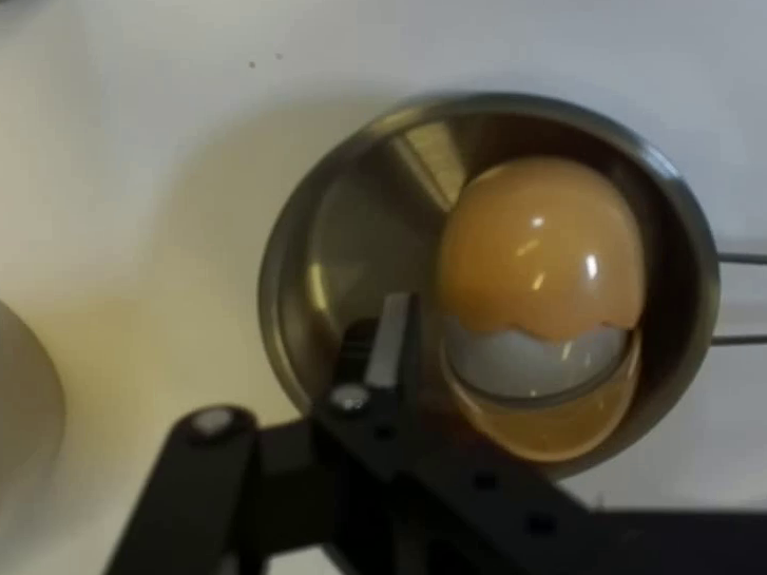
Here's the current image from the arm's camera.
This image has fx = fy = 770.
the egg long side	6.6 centimetres
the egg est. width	4.3 centimetres
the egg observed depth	15.3 centimetres
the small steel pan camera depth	17.8 centimetres
